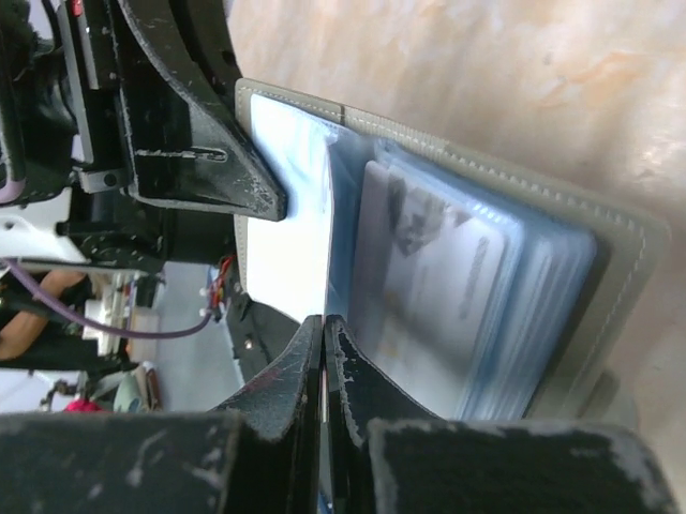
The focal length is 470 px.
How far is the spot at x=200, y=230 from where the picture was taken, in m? 0.452 m
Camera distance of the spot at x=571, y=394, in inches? 4.9 in
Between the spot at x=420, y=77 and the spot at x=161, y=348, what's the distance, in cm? 67.9 cm
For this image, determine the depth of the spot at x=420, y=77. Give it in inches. 9.7 in
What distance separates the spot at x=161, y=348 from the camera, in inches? 30.5 in
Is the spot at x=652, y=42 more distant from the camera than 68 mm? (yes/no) yes
